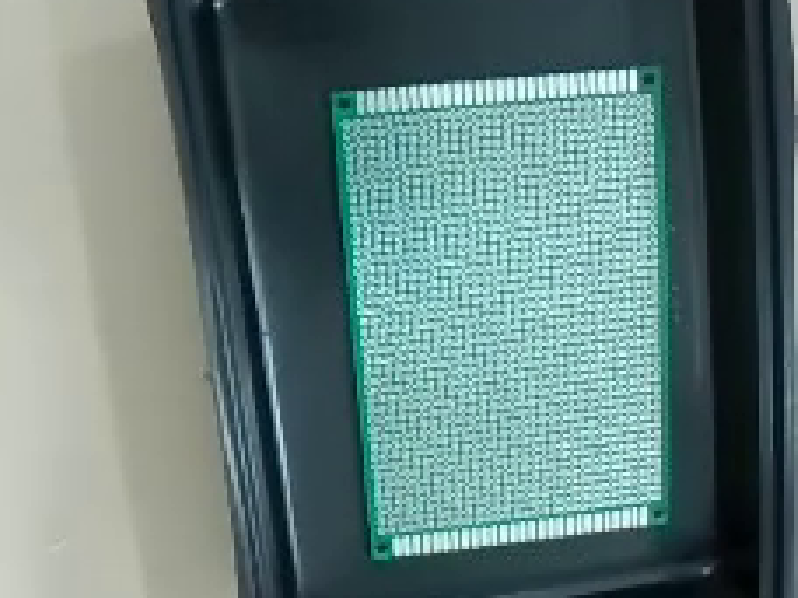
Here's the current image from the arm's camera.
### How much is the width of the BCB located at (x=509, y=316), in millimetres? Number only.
80

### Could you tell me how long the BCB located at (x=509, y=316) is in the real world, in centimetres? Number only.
11.9

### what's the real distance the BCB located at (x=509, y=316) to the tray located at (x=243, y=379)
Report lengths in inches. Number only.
2.7

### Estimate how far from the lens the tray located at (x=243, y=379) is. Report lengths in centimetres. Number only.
28.3

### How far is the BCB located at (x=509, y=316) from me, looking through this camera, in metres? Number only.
0.304

